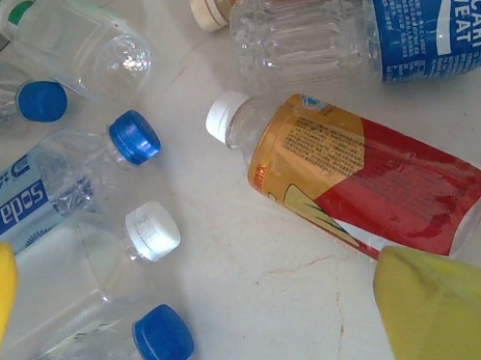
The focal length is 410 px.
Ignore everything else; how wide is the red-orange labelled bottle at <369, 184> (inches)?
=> Around 2 inches
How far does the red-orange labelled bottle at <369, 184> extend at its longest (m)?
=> Around 0.13 meters
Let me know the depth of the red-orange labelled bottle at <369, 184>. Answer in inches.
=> Around 7 inches
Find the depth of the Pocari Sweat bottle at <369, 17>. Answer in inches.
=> Around 8 inches
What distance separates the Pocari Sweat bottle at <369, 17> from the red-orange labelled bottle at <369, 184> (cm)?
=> Around 8 centimeters
